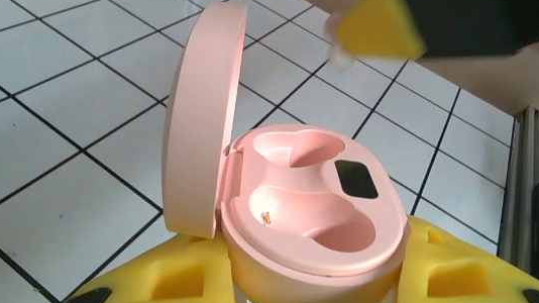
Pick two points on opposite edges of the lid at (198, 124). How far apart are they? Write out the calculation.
Physical size ≈ 5.0 cm
Edges: (182, 233), (216, 3)
Size in pixels = √((216 − 182)² + (233 − 3)²) = 232 px
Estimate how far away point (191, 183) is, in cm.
7.3
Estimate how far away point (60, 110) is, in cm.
40.0
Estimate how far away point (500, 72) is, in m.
0.710
